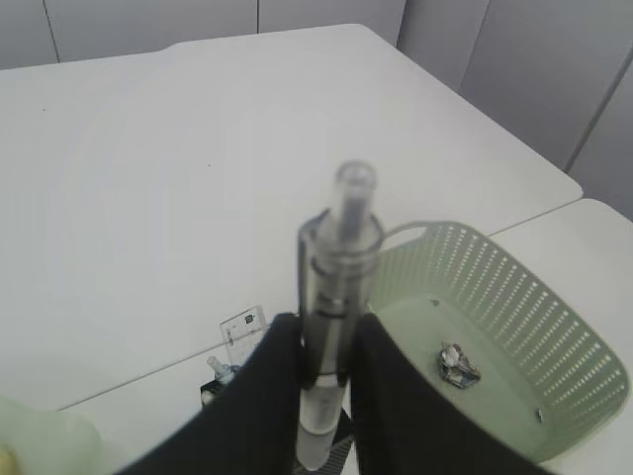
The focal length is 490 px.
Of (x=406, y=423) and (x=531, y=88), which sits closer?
(x=406, y=423)

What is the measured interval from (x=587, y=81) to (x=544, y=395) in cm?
63.4

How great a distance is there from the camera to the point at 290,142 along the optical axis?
68.9 centimetres

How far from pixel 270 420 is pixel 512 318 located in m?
0.43

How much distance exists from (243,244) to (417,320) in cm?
20.1

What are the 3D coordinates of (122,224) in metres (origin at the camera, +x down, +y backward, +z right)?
(0.003, -0.535, -0.213)

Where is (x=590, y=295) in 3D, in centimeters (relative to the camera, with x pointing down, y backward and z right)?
(8.3, -54.8, 30.6)

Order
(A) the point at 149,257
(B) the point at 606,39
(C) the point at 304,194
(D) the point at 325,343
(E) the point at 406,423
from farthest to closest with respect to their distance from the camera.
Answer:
(B) the point at 606,39 → (C) the point at 304,194 → (A) the point at 149,257 → (D) the point at 325,343 → (E) the point at 406,423

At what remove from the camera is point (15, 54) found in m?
0.87

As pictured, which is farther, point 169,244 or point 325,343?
point 169,244

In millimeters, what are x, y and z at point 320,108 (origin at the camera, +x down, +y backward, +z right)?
(-178, -767, 6)

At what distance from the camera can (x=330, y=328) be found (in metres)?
0.10

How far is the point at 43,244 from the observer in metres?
0.50

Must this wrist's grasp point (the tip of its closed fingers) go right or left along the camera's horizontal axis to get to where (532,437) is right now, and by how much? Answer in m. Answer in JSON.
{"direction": "right", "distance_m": 0.179}

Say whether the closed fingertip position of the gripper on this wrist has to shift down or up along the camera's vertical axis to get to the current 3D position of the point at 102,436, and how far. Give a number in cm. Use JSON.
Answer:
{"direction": "down", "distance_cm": 13.2}

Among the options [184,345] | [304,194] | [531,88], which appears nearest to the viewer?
[184,345]

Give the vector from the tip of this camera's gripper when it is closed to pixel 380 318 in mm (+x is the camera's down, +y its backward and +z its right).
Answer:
(64, -363, 60)

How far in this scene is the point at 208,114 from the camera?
2.344 ft

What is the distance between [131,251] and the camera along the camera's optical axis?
1.668 ft

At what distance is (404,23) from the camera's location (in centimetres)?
122.8

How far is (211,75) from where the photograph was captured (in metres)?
0.80

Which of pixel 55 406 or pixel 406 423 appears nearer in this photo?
pixel 406 423

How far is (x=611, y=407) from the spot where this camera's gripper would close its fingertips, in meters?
0.33

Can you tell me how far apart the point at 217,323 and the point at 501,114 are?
2.737ft

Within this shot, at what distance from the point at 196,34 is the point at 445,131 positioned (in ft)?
1.82

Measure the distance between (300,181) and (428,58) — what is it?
2.412 ft

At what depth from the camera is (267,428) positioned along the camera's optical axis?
0.237ft
